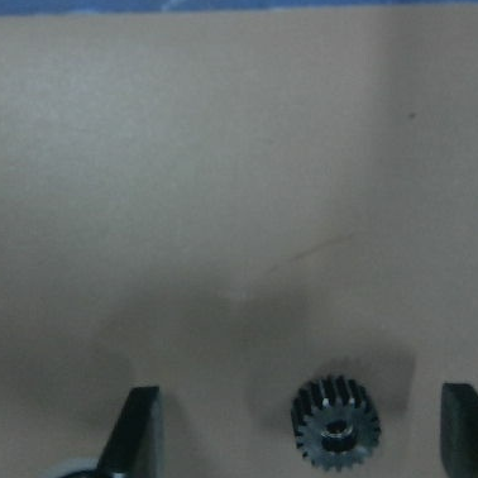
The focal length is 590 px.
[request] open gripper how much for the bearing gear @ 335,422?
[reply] The real-world width of the bearing gear @ 335,422 is close to 21 millimeters.
